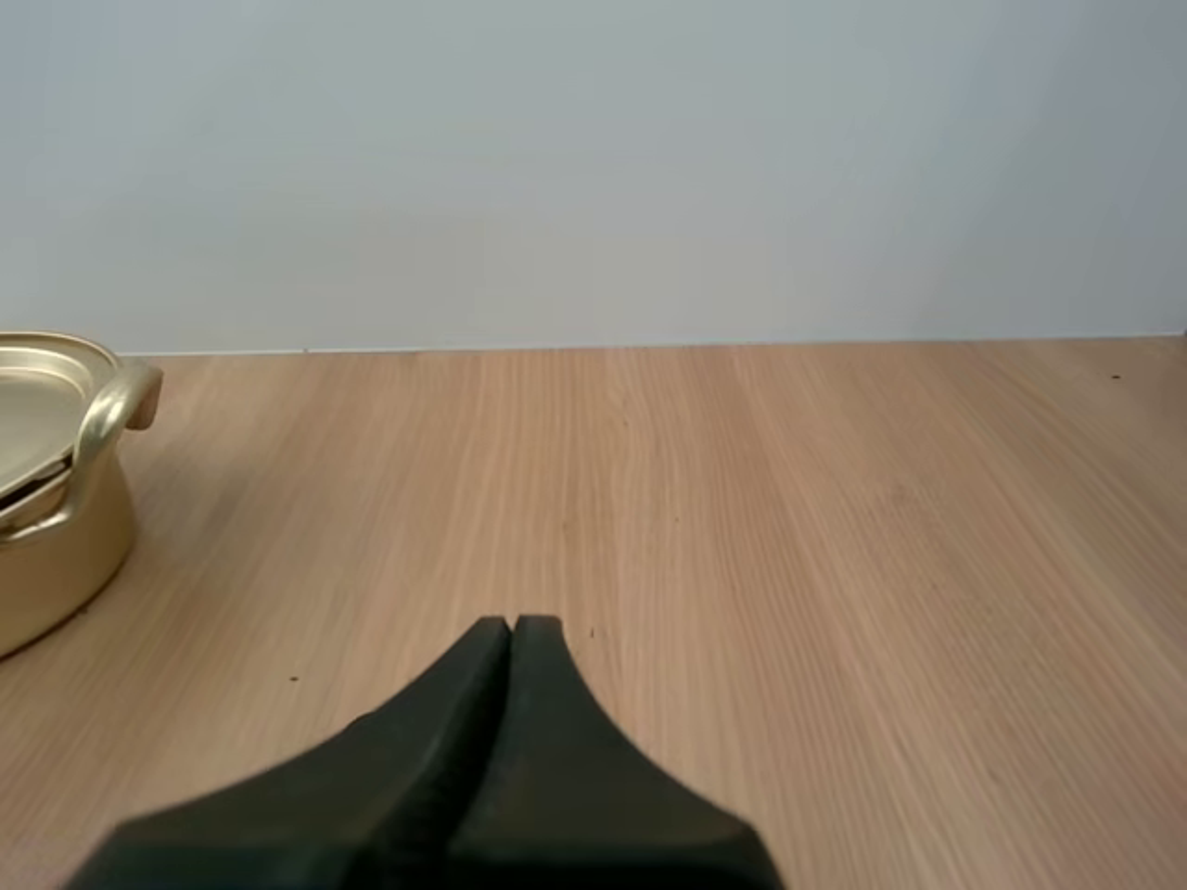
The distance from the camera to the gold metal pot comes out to 261 mm.
